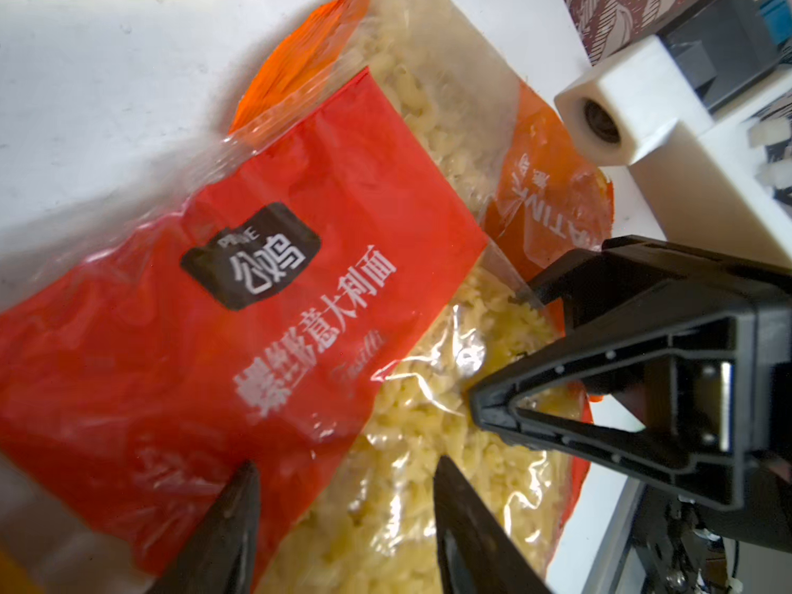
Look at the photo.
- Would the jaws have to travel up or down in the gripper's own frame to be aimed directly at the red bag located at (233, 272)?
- up
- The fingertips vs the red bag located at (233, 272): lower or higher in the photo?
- lower
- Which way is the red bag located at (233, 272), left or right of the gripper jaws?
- left
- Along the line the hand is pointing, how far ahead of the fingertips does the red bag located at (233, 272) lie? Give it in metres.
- 0.039 metres
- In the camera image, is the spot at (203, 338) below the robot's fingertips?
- no
